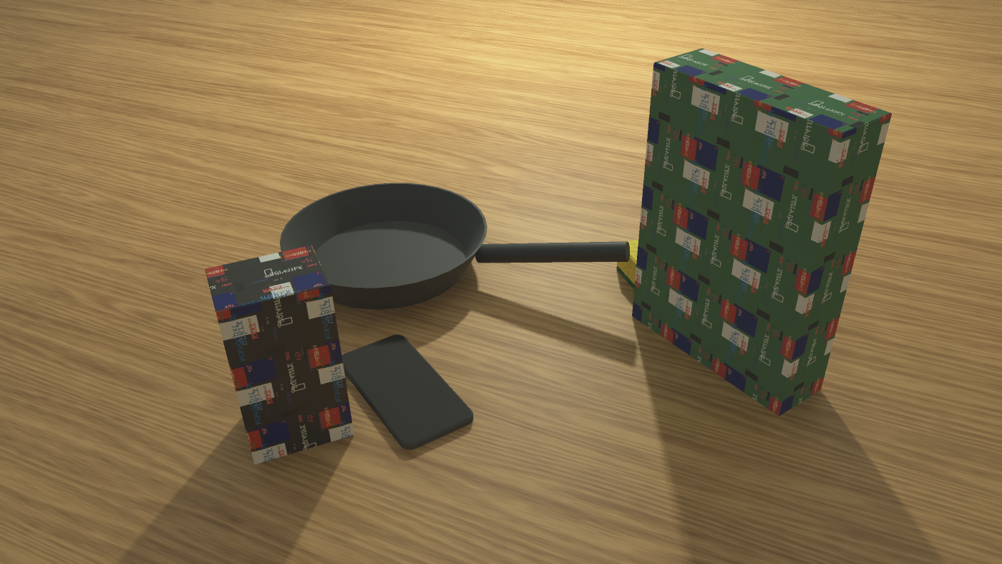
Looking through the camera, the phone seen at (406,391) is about 80 cm away.
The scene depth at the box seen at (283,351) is 69 cm.
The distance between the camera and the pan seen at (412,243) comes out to 104 cm.
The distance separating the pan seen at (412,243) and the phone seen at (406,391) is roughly 28 cm.
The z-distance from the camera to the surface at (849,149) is 64 cm.
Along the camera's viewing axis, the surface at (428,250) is 102 cm out.
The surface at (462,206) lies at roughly 104 cm from the camera.
